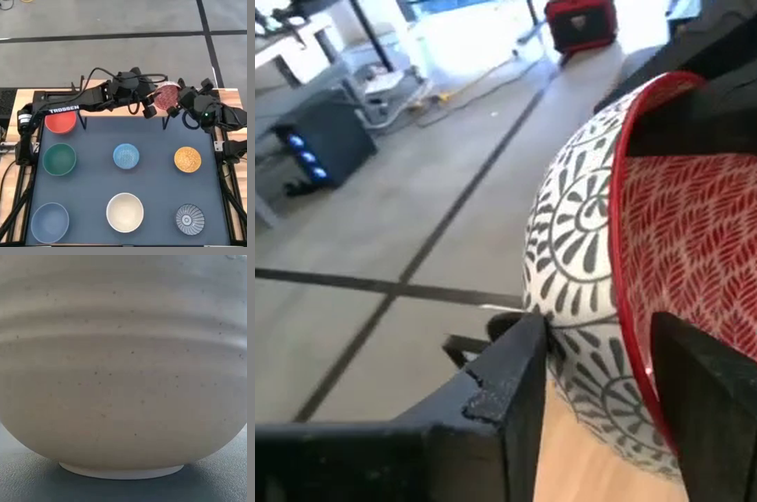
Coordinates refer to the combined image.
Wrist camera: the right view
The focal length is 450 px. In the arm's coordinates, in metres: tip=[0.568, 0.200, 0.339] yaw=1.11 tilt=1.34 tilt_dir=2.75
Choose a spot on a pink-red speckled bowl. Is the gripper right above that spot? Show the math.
Pink-red speckled bowl: pixel (681, 279)
Spot straight below the gripper: (600, 333)
Offset right in the picture ≈ 0.025 m
Offset up in the picture ≈ 0.048 m
Picture right, in the arm's axes = (cos(yaw), sin(yaw)) = (cos(1.11), sin(1.11)) = (0.445, 0.896)
Picture up, in the arm's axes = (-sin(yaw), cos(yaw)) = (-0.896, 0.445)
Move = offset right × picture right + offset up × picture up = 0.025 × (0.445, 0.896) + 0.048 × (-0.896, 0.445) = (-0.032, 0.044) m
New position = tip + move = (0.568, 0.200) + (-0.032, 0.044) = (0.536, 0.244) m
Distance to move = √((-0.032)² + 0.044²) = 0.054 m
Lined up (within 0.02 m)? 0.054 ≥ 0.02, so no
